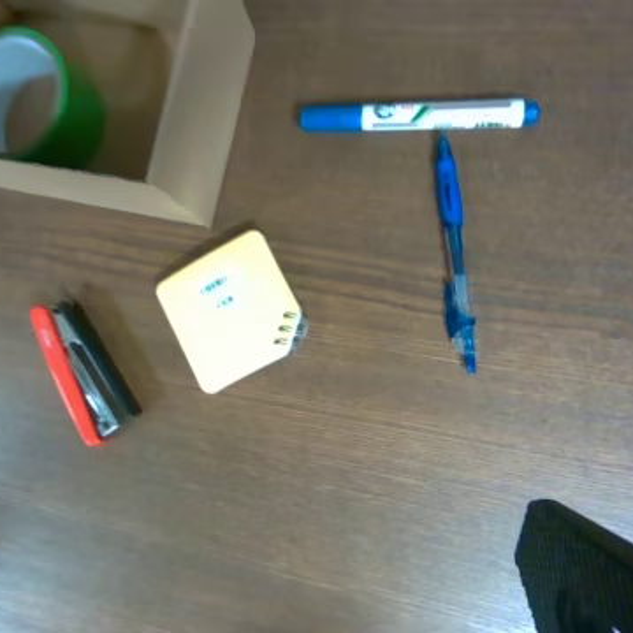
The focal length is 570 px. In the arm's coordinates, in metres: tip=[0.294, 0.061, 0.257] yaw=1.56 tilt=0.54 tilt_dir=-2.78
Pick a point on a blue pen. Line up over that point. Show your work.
Blue pen: at (456, 292)
Going straight down, the gripper lands at: (344, 399)
Gap right in the image ≈ 0.067 m
Gap up in the image ≈ 0.066 m
Image right, in the arm's axes = (cos(yaw), sin(yaw)) = (cos(1.56), sin(1.56)) = (0.011, 1.000)
Image up, in the arm's axes = (-sin(yaw), cos(yaw)) = (-1.000, 0.011)
Move = gap right × image right + gap up × image up = 0.067 × (0.011, 1.000) + 0.066 × (-1.000, 0.011) = (-0.065, 0.068) m
Target = tip + move = (0.294, 0.061) + (-0.065, 0.068) = (0.229, 0.129) m
Distance to move = √((-0.065)² + 0.068²) = 0.094 m
Lined up already (within 0.02 m)? 0.094 ≥ 0.02, so no
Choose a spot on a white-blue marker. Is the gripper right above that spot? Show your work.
White-blue marker: at (487, 113)
Going straight down, the gripper lands at: (344, 399)
Gap right in the image ≈ 0.086 m
Gap up in the image ≈ 0.170 m
Image right, in the arm's axes = (cos(yaw), sin(yaw)) = (cos(1.56), sin(1.56)) = (0.011, 1.000)
Image up, in the arm's axes = (-sin(yaw), cos(yaw)) = (-1.000, 0.011)
Move = gap right × image right + gap up × image up = 0.086 × (0.011, 1.000) + 0.170 × (-1.000, 0.011) = (-0.169, 0.088) m
Target = tip + move = (0.294, 0.061) + (-0.169, 0.088) = (0.125, 0.149) m
Distance to move = √((-0.169)² + 0.088²) = 0.191 m
Lined up (within 0.02 m)? 0.191 ≥ 0.02, so no
